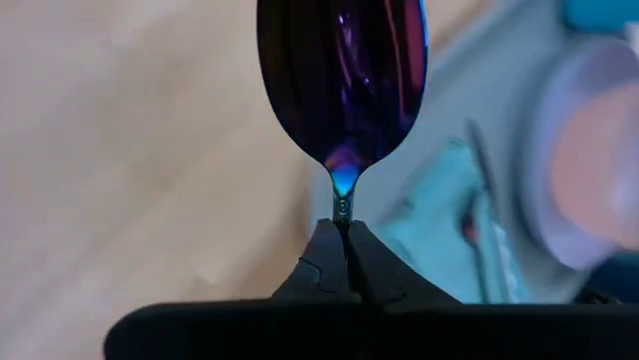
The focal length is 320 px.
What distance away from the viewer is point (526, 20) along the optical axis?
1.085ft

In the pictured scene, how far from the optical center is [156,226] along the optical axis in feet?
0.642

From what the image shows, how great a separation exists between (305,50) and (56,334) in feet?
0.680

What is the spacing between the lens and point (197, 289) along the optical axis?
21.2cm

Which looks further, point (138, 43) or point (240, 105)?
point (240, 105)

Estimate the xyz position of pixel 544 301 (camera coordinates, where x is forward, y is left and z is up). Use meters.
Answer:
(0.413, -0.288, -0.154)

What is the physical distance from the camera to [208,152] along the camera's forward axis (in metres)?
0.204

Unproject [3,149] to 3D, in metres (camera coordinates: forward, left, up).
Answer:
(0.158, 0.157, 0.016)

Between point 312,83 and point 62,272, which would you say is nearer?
point 312,83

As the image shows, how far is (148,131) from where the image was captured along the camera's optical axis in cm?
18.7

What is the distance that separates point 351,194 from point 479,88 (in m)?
0.265

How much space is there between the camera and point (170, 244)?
0.201 meters

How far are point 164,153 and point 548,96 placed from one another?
1.214 feet

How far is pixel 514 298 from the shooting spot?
1.239 feet

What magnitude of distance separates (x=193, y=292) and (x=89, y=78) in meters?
0.140

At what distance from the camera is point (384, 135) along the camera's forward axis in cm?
10.2

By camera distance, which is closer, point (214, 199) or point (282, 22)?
point (282, 22)

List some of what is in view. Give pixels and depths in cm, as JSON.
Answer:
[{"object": "spoon", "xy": [342, 74], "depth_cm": 9.5}]
